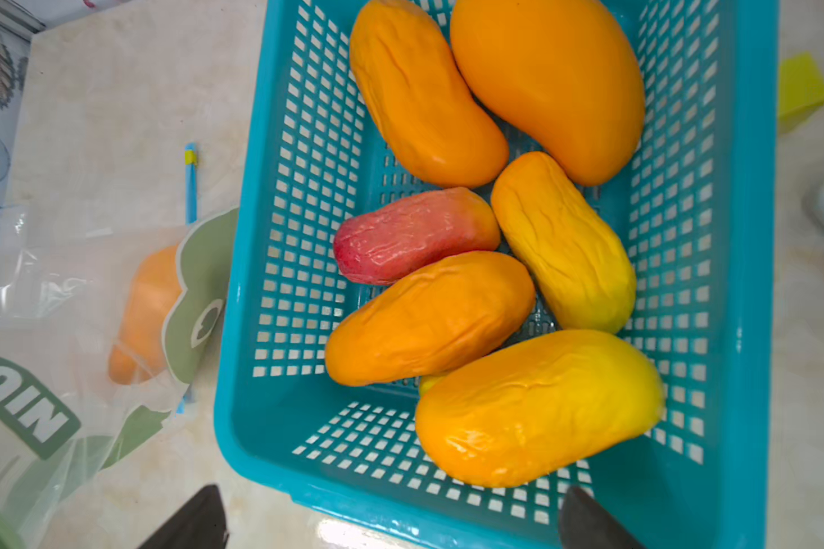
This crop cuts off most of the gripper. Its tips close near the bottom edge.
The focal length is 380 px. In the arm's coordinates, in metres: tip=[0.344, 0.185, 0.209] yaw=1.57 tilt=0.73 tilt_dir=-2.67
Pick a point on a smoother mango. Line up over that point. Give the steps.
Smoother mango: pixel (573, 253)
Spot straight below the gripper: (472, 448)
Gap right in the image ≈ 0.051 m
Gap up in the image ≈ 0.094 m
Image right, in the arm's axes = (cos(yaw), sin(yaw)) = (cos(1.57), sin(1.57)) = (0.001, 1.000)
Image up, in the arm's axes = (-sin(yaw), cos(yaw)) = (-1.000, 0.001)
Move = gap right × image right + gap up × image up = 0.051 × (0.001, 1.000) + 0.094 × (-1.000, 0.001) = (-0.094, 0.051) m
Target = tip + move = (0.344, 0.185) + (-0.094, 0.051) = (0.250, 0.236) m
Distance to move = √((-0.094)² + 0.051²) = 0.107 m
Lined up before the move (within 0.02 m)? 0.107 ≥ 0.02, so no
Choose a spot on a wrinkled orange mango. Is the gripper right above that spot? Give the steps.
Wrinkled orange mango: pixel (445, 140)
Spot straight below the gripper: (472, 448)
Gap right in the image ≈ -0.020 m
Gap up in the image ≈ 0.172 m
Image right, in the arm's axes = (cos(yaw), sin(yaw)) = (cos(1.57), sin(1.57)) = (0.001, 1.000)
Image up, in the arm's axes = (-sin(yaw), cos(yaw)) = (-1.000, 0.001)
Move = gap right × image right + gap up × image up = -0.020 × (0.001, 1.000) + 0.172 × (-1.000, 0.001) = (-0.172, -0.020) m
Target = tip + move = (0.344, 0.185) + (-0.172, -0.020) = (0.172, 0.165) m
Distance to move = √((-0.172)² + (-0.020)²) = 0.173 m
Lined up (within 0.02 m)? 0.173 ≥ 0.02, so no
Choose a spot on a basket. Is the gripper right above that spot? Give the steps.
Basket: pixel (317, 438)
Spot straight below the gripper: (472, 448)
Gap right in the image ≈ -0.106 m
Gap up in the image ≈ -0.007 m, after correcting for the viewing angle (in raw pixels, the point is above the landing spot)
Image right, in the arm's axes = (cos(yaw), sin(yaw)) = (cos(1.57), sin(1.57)) = (0.001, 1.000)
Image up, in the arm's axes = (-sin(yaw), cos(yaw)) = (-1.000, 0.001)
Move = gap right × image right + gap up × image up = -0.106 × (0.001, 1.000) + (-0.007) × (-1.000, 0.001) = (0.007, -0.106) m
Target = tip + move = (0.344, 0.185) + (0.007, -0.106) = (0.351, 0.079) m
Distance to move = √(0.007² + (-0.106)²) = 0.106 m
Lined up (within 0.02 m)? 0.106 ≥ 0.02, so no
